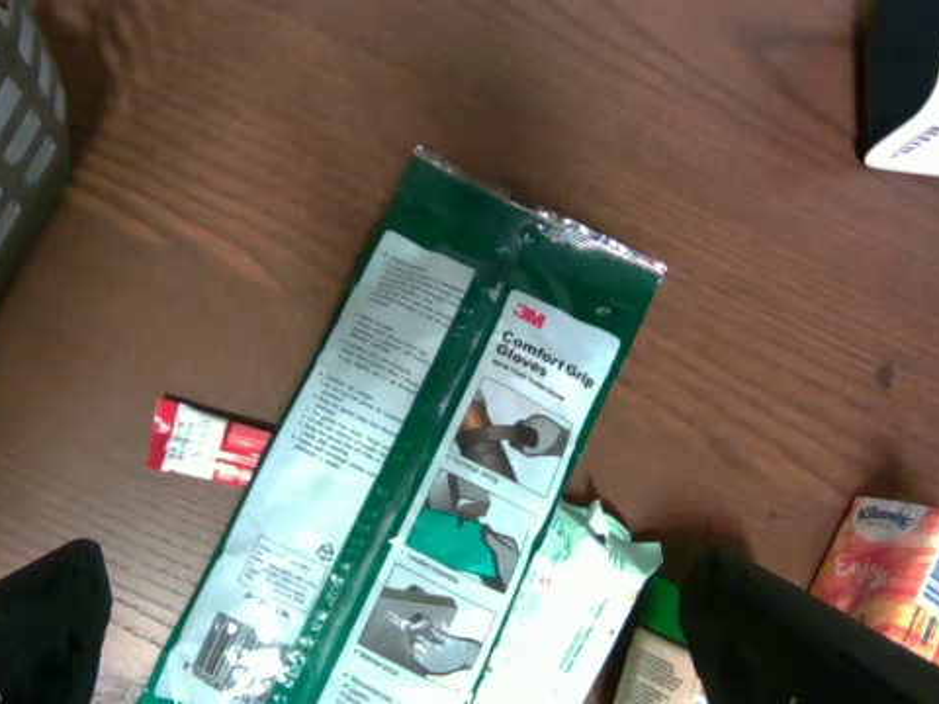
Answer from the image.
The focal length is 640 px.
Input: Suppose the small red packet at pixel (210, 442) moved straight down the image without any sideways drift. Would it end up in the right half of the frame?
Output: No
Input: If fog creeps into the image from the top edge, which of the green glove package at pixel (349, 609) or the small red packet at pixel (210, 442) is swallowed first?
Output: The small red packet
